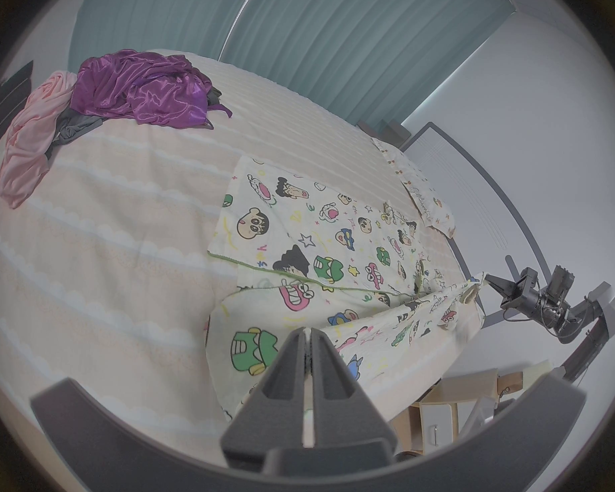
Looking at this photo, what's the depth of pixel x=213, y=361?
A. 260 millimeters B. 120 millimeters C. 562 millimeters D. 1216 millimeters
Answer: B
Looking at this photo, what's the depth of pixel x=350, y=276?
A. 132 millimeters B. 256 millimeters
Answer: B
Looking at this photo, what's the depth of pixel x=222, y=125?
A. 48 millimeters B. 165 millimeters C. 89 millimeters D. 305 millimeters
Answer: D
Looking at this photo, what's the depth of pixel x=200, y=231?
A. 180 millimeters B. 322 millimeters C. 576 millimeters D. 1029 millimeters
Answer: A
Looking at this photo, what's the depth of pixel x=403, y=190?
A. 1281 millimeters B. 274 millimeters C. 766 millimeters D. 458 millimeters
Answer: C
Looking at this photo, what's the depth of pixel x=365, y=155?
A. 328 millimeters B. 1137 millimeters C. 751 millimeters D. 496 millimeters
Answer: C
